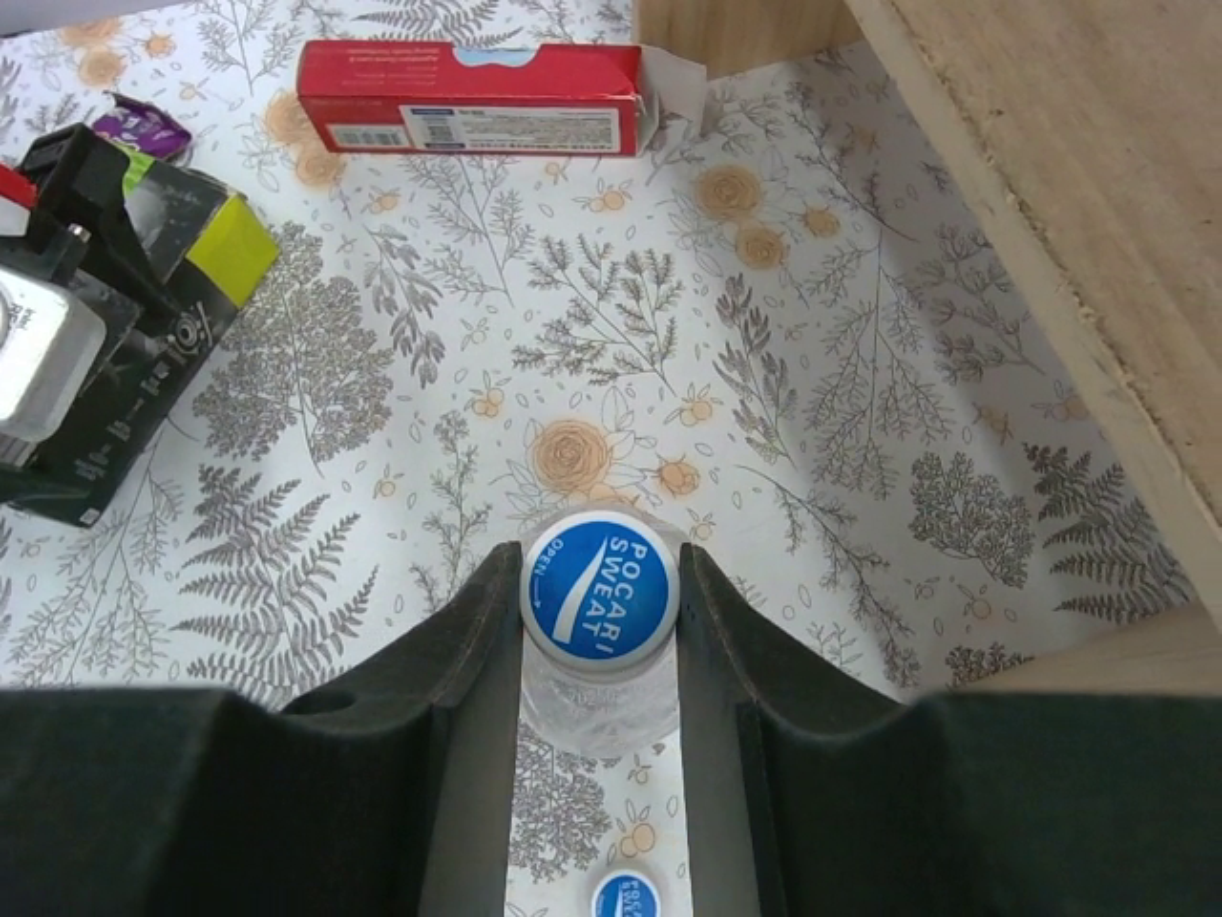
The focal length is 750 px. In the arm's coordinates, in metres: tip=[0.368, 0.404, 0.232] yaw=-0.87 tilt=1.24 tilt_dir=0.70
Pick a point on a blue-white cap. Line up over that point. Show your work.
Blue-white cap: at (600, 574)
Going straight down, the gripper lands at: (604, 563)
Gap right in the picture ≈ 0.000 m
Gap up in the picture ≈ -0.006 m
Picture right, in the arm's axes = (cos(yaw), sin(yaw)) = (cos(-0.87), sin(-0.87)) = (0.645, -0.764)
Picture up, in the arm's axes = (-sin(yaw), cos(yaw)) = (0.764, 0.645)
Move = gap right * picture right + gap up * picture up = 0.000 * (0.645, -0.764) + (-0.006) * (0.764, 0.645) = (-0.005, -0.004) m
Goal = tip + move = (0.368, 0.404) + (-0.005, -0.004) = (0.363, 0.400) m
Length of the move = sqrt((-0.005)^2 + (-0.004)^2) = 0.006 m
Lined up already (within 0.02 m)? 0.006 < 0.02, so yes
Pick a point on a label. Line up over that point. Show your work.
Label: at (434, 125)
Going straight down, the gripper lands at: (604, 563)
Gap right in the picture ≈ -0.102 m
Gap up in the picture ≈ 0.295 m
Picture right, in the arm's axes = (cos(yaw), sin(yaw)) = (cos(-0.87), sin(-0.87)) = (0.645, -0.764)
Picture up, in the arm's axes = (-sin(yaw), cos(yaw)) = (0.764, 0.645)
Move = gap right * picture right + gap up * picture up = -0.102 * (0.645, -0.764) + 0.295 * (0.764, 0.645) = (0.160, 0.268) m
Goal = tip + move = (0.368, 0.404) + (0.160, 0.268) = (0.528, 0.672) m
Length of the move = sqrt(0.160^2 + 0.268^2) = 0.312 m
Lined up already (within 0.02 m)? 0.312 >= 0.02, so no
